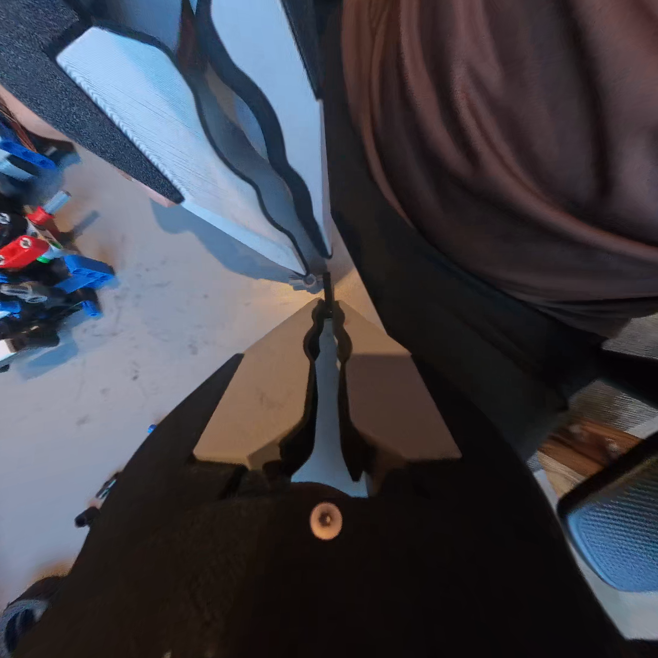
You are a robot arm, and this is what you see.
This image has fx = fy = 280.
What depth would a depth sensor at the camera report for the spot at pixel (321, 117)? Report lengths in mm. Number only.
107
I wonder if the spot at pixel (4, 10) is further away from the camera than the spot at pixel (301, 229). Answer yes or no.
no
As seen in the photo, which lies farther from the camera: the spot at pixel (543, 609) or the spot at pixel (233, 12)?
spot at pixel (233, 12)
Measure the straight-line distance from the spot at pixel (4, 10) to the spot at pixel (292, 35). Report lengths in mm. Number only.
72
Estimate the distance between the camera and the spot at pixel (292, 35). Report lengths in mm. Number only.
91
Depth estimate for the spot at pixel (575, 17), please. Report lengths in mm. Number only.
109
